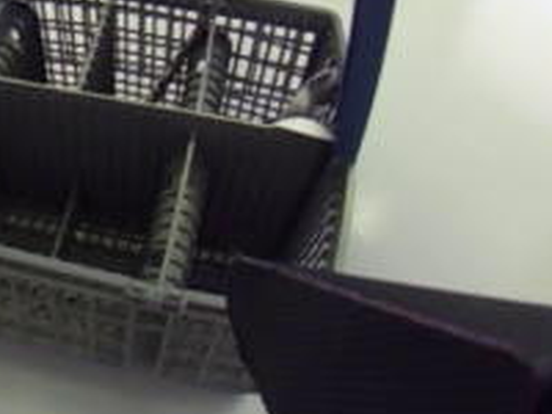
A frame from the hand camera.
The basket seen at (56, 186) lies at roughly 0.29 meters from the camera.
A string stretched from the basket seen at (56, 186) to the point at (338, 150) would measure 0.14 meters.
The camera is separated from the point at (128, 67) by 0.31 meters.
The z-distance from the camera to the point at (205, 412) is 0.30 meters.
The z-distance from the camera to the point at (373, 84) is 0.21 meters.
In this image, the depth of the point at (385, 189) is roughly 0.39 meters.
In this image, the depth of the point at (216, 62) is roughly 0.28 meters.
